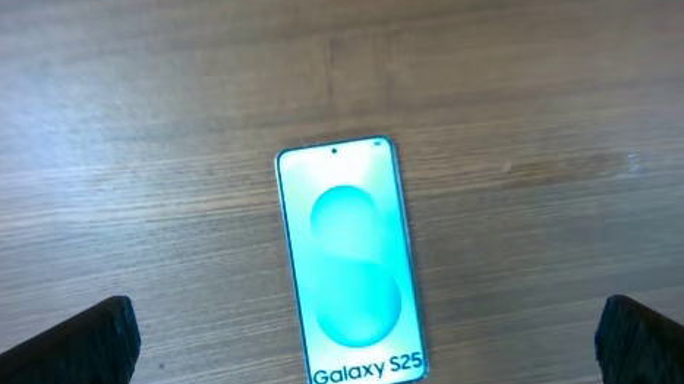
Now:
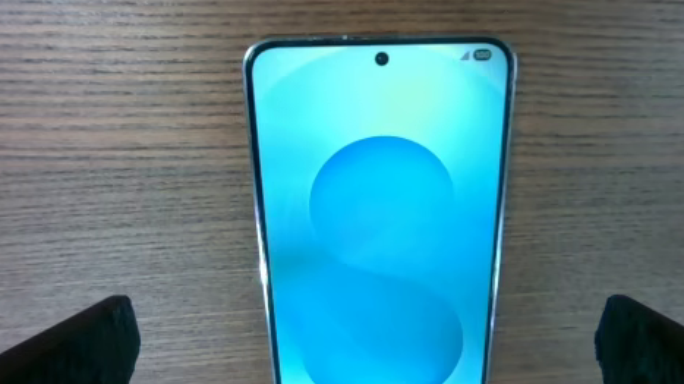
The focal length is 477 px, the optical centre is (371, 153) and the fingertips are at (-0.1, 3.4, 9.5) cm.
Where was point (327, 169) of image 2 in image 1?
[316, 205]
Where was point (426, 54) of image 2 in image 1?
[353, 146]
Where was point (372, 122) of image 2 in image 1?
[334, 179]
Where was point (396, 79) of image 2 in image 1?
[342, 159]
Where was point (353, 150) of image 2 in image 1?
[327, 194]
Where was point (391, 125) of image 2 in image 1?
[343, 180]
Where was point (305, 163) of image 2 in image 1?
[306, 203]
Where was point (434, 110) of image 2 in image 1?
[361, 171]
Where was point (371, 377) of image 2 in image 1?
[355, 325]
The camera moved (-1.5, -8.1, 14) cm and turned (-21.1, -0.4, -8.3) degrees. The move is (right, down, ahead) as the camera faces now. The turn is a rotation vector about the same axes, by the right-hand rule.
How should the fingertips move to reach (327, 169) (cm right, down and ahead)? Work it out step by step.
In image 1: (316, 205)
Lens distortion: small
With the camera's turn undone = (316, 205) rotated by (21.1, 0.4, 8.3) degrees = (324, 18)
Parallax in y = 18 − 169 = -151 px
Pixels from centre = 18 − 153 = -135 px
Depth = (focal length × move down − pixels from centre × move ahead) / parallax = (477 × (-8.1) − (-135) × 14) / (-151) = (-3863.7 − (-1890)) / (-151) = -1973.7 / (-151) = 13.1 cm
Right of the camera = (x − centre x) × depth / focal length = (327 − 371) × 13.1 / 477 = -1.2 cm
Down from the camera = (y − centre y) × depth / focal length = (169 − 153) × 13.1 / 477 = 0.4 cm
From the fingertips = (right, down, depth) − fingertips = (-1.2, 0.4, 13.1) − (-0.1, 3.4, 9.5) = (-1.1, -3.0, 3.6) cm
Is that point where the fingertips would close? no
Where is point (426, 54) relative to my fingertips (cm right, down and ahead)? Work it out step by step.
In image 1: (353, 146)
Lens distortion: small
With the camera's turn undone = (353, 146) rotated by (21.1, 0.4, 8.3) degrees = (370, -41)
Parallax in y = -41 − 54 = -95 px
Pixels from centre = -41 − 153 = -194 px
Depth = (focal length × move down − pixels from centre × move ahead) / parallax = (477 × (-8.1) − (-194) × 14) / (-95) = (-3863.7 − (-2716)) / (-95) = -1147.7 / (-95) = 12.1 cm
Right of the camera = (x − centre x) × depth / focal length = (426 − 371) × 12.1 / 477 = 1.4 cm
Down from the camera = (y − centre y) × depth / focal length = (54 − 153) × 12.1 / 477 = -2.5 cm
From the fingertips = (right, down, depth) − fingertips = (1.4, -2.5, 12.1) − (-0.1, 3.4, 9.5) = (1.5, -5.9, 2.6) cm
Is that point where the fingertips would close? no
